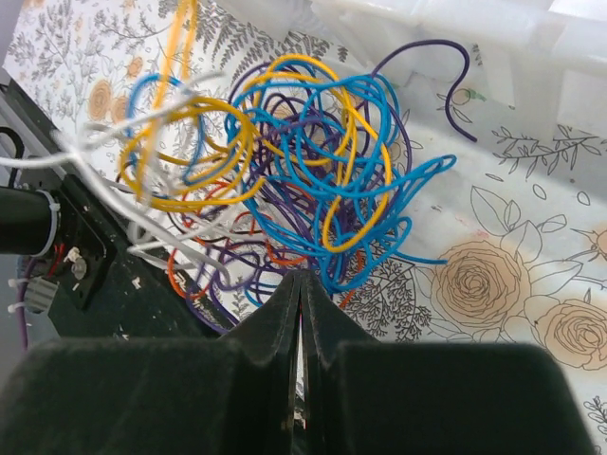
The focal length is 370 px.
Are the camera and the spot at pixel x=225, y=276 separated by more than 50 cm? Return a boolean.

False

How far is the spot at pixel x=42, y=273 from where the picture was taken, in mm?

Close to 384 mm.

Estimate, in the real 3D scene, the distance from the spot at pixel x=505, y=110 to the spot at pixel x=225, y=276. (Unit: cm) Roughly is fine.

That's roughly 18 cm.

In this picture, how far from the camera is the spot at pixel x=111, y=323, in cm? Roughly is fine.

It's 31 cm away.

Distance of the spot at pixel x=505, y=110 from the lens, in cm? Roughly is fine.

It's roughly 17 cm from the lens.

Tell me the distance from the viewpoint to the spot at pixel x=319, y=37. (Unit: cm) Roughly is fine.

About 22 cm from the camera.

